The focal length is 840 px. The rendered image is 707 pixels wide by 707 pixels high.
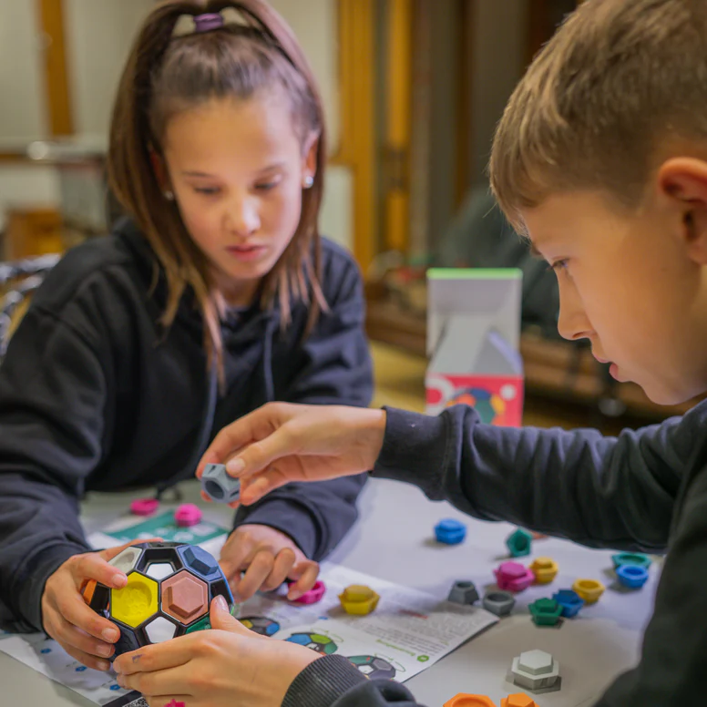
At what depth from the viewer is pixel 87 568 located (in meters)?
0.66

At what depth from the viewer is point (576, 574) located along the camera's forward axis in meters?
0.83

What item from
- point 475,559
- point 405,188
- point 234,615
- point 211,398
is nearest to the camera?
point 234,615

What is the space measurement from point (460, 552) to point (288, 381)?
34 centimetres

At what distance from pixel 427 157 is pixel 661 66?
13.8 feet

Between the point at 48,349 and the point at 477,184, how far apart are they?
11.3 ft

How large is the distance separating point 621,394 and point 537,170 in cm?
217

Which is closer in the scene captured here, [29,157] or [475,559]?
[475,559]

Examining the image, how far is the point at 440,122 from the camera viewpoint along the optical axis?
4.48m

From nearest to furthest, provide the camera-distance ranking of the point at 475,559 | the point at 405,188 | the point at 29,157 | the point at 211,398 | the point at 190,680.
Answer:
the point at 190,680 → the point at 475,559 → the point at 211,398 → the point at 29,157 → the point at 405,188

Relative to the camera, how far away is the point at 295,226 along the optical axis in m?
1.03

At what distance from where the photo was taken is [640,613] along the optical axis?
75 cm

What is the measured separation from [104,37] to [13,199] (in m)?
0.90

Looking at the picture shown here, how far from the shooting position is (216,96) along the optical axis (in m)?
0.91

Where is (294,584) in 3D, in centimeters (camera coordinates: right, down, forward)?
(-5, 21, 76)

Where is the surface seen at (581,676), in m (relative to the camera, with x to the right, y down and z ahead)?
(0.18, 0.25, 0.65)

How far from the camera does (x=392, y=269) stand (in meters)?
3.70

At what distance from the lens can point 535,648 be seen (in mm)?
691

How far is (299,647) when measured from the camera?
1.88ft

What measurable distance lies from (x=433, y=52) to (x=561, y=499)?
394cm

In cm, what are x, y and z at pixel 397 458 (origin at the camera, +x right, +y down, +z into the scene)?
(4, 10, 79)

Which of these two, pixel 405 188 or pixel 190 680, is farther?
pixel 405 188
